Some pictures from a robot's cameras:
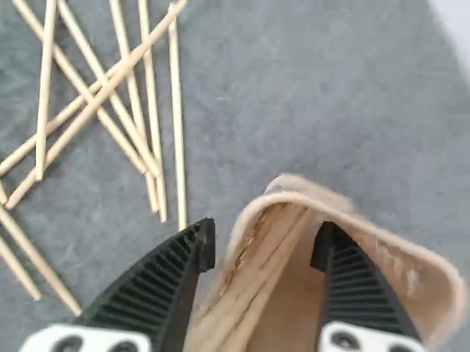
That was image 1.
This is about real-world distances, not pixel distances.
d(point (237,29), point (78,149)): 158mm
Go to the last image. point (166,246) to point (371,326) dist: 65mm
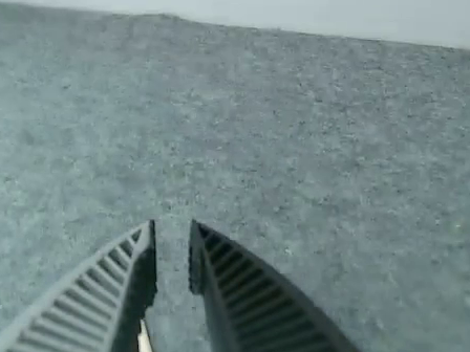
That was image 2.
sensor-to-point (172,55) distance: 411mm
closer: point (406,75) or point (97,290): point (97,290)
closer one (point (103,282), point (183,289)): point (103,282)
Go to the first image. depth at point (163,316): 84mm
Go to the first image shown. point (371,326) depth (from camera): 79mm
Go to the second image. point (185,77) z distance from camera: 390mm
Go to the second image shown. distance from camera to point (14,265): 250mm
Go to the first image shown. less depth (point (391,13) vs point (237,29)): point (237,29)
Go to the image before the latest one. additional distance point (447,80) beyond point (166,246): 236mm
